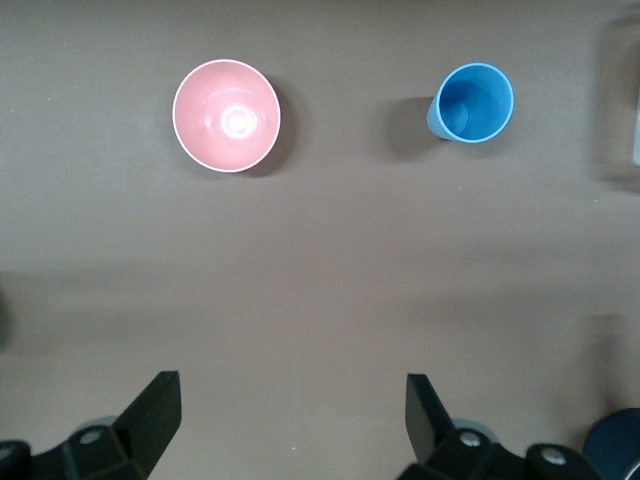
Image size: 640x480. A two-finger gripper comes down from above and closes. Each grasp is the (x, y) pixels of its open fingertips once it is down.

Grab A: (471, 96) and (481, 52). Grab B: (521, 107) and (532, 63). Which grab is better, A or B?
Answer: A

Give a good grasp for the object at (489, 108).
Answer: [[451, 68], [462, 147]]

